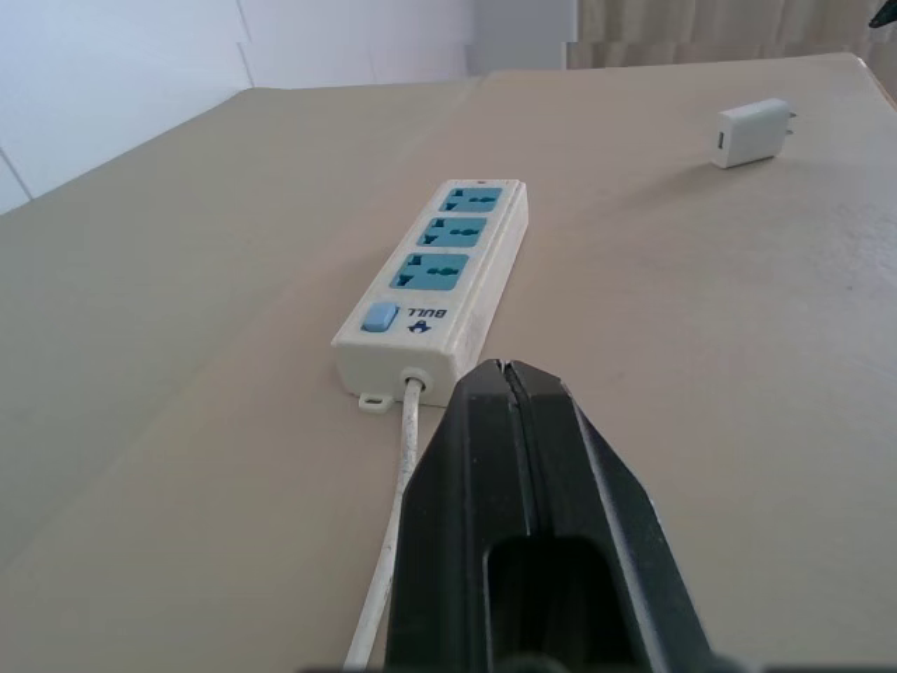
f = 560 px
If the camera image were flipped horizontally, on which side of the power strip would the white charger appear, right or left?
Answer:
left
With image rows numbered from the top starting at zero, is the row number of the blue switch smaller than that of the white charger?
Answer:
no
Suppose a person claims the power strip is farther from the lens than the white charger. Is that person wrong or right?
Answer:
wrong
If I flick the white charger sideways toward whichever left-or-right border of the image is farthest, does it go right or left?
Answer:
left
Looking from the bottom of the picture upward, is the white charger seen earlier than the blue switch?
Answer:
no
